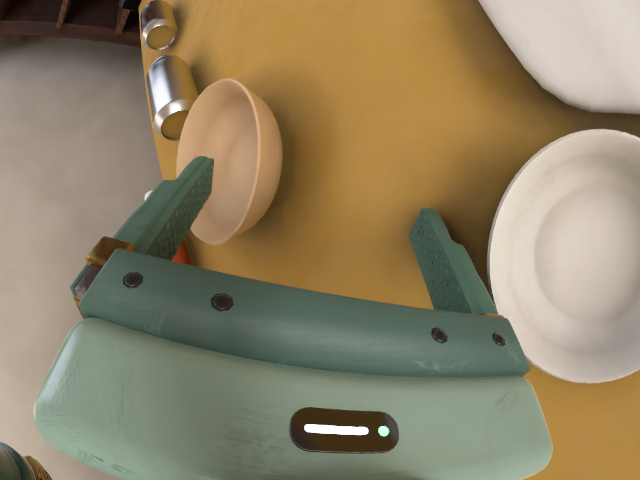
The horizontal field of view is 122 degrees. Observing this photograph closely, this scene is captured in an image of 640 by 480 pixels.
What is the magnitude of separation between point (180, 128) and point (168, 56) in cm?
11.3

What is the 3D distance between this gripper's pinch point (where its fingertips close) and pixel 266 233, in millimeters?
114

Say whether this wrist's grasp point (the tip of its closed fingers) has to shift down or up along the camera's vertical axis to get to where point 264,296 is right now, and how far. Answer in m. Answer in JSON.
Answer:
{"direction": "down", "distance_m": 0.034}

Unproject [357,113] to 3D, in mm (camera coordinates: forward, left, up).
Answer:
(185, -25, 83)

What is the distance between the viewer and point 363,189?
0.189m

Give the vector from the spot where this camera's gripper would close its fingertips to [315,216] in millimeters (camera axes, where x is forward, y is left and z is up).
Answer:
(66, 2, -4)

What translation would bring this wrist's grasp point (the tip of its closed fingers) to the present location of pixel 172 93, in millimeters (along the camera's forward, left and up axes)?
(121, 159, 137)

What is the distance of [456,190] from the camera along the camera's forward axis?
150mm

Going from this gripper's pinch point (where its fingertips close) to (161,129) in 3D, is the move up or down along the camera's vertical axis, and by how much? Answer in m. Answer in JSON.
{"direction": "up", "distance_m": 0.100}

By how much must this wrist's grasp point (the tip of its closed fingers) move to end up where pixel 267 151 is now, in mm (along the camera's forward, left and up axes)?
(38, 33, 37)

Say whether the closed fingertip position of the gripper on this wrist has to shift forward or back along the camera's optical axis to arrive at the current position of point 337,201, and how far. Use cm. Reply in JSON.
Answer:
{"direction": "forward", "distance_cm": 5.2}

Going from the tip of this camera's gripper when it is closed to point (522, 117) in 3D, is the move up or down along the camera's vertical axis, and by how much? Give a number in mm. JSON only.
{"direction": "up", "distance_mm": 41}

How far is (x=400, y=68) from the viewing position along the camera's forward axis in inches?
6.32

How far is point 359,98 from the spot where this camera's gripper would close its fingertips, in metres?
0.083

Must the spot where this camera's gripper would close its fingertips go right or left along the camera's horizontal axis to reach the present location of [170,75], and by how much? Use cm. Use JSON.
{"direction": "left", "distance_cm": 17.2}

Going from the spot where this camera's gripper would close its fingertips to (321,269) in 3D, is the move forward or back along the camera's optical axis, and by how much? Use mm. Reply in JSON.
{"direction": "forward", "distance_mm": 67}

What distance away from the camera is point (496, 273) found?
0.381 feet

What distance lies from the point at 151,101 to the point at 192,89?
5.0cm

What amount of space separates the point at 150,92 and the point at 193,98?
6.3 centimetres

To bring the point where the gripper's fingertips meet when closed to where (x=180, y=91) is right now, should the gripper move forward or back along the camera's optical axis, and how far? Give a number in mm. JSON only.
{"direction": "forward", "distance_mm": 125}
